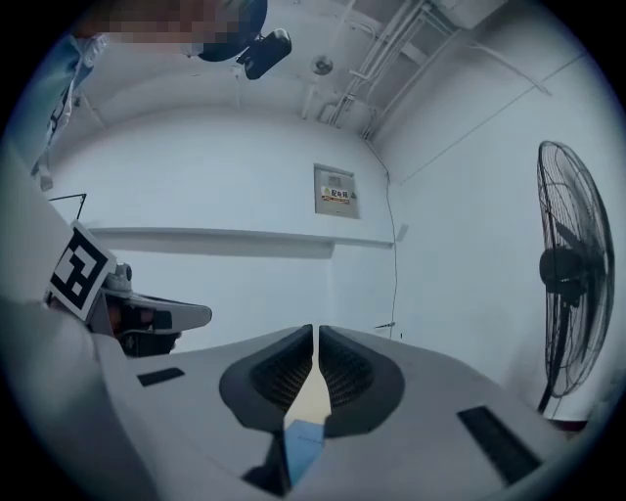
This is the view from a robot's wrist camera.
Depth reading at point 388,160 (m)? Answer in JSON.
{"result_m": 1.75}
Could you estimate how far point 183,288 is from the camera (m)? Answer in JSON.
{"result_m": 0.89}
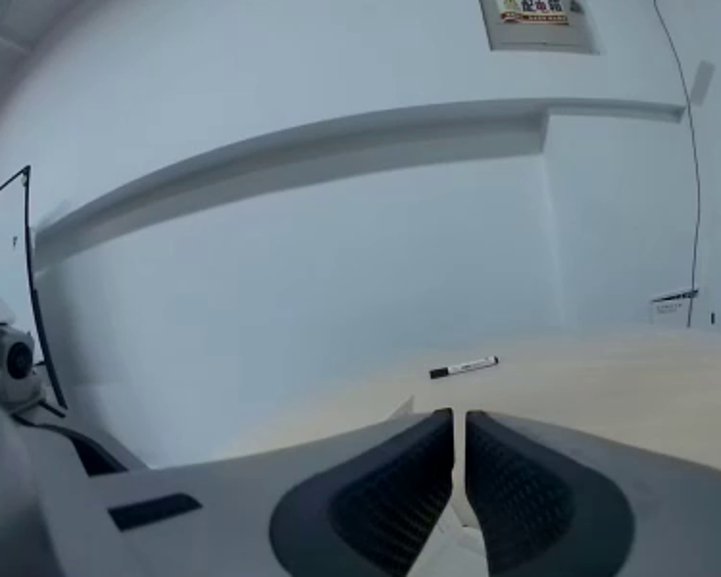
Depth reading at point 273,347 (m)? Answer in JSON.
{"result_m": 1.23}
Could you estimate how far point 316,200 is from the camera (m)? Answer in JSON.
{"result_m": 1.12}
